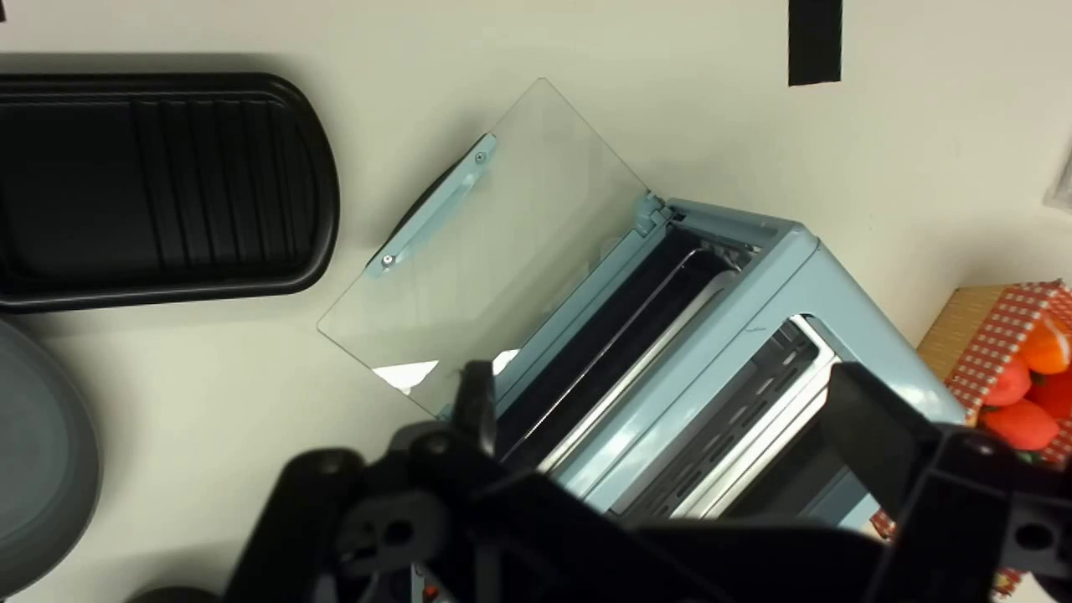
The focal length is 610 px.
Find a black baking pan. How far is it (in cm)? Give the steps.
Location: (169, 181)
Edge pixels: (167, 74), (170, 301)
Size in the image = sqrt((170 - 167)^2 + (301 - 74)^2) = 227 px
Physical size ≈ 15.3 cm
Distance = focal length * physical size / size in the image = 610 * 15.3 / 227 = 41.1 cm
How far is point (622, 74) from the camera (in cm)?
48.6
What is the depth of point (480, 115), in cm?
47.2
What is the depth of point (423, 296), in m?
0.497
